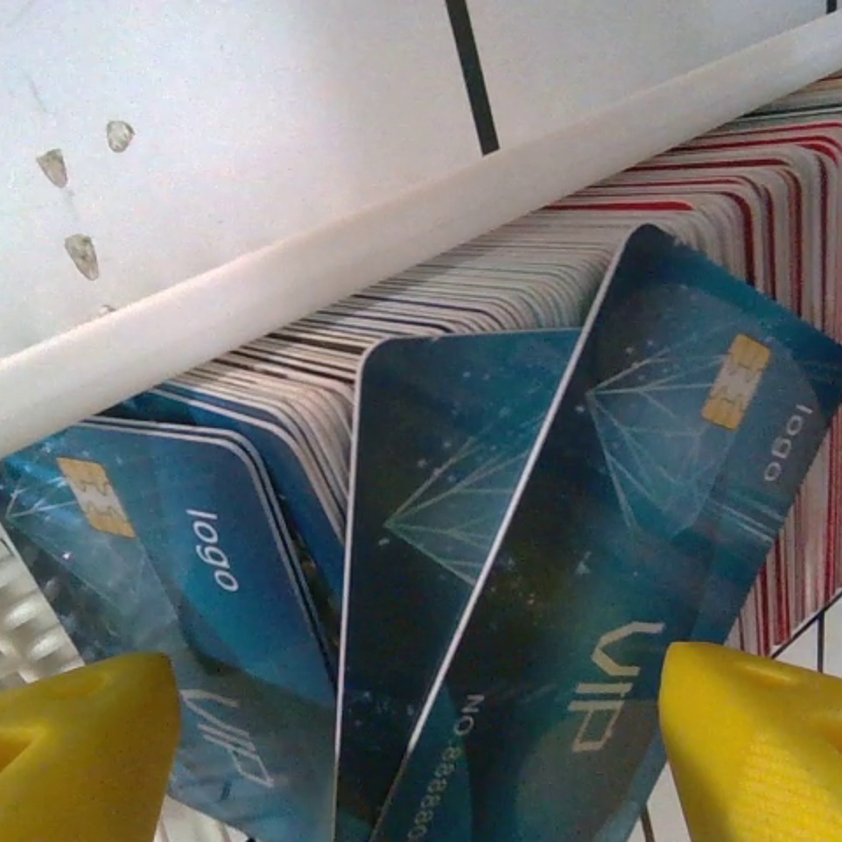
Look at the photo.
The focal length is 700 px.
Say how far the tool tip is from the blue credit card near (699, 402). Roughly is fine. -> roughly 5 cm
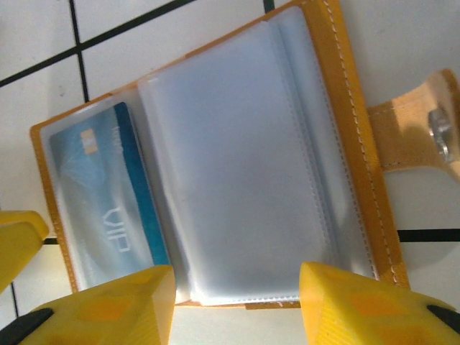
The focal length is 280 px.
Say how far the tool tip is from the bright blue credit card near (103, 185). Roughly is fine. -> roughly 8 cm
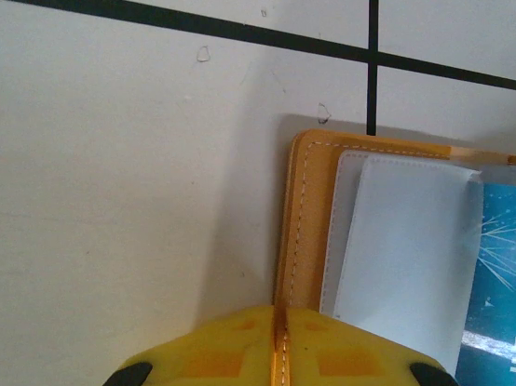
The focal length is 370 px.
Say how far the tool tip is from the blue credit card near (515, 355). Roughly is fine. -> roughly 8 cm
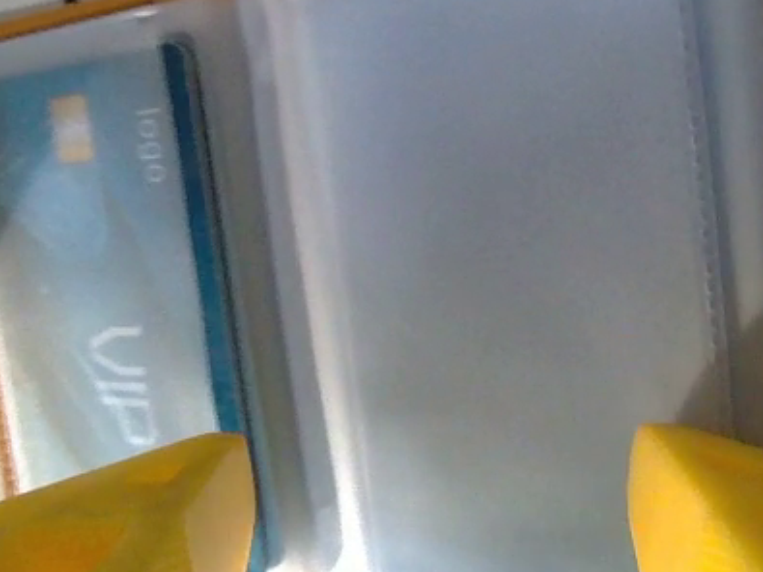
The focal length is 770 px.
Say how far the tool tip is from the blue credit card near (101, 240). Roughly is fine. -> roughly 7 cm
